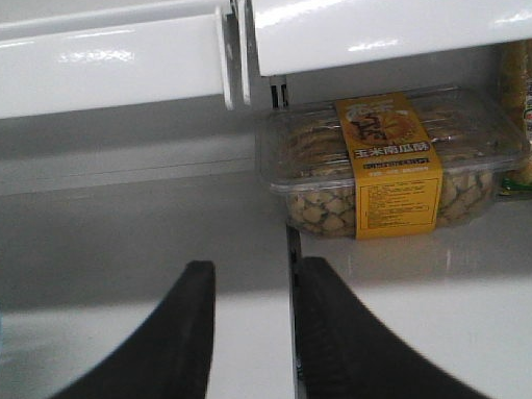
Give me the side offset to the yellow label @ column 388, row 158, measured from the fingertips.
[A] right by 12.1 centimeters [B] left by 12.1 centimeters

A

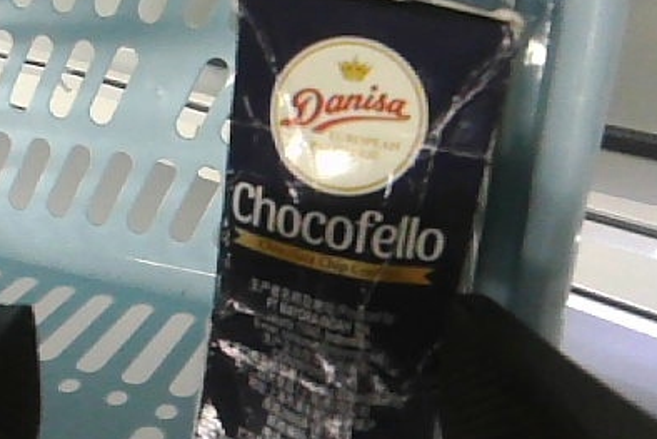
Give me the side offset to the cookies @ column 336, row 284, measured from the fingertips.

Right by 1.4 centimeters

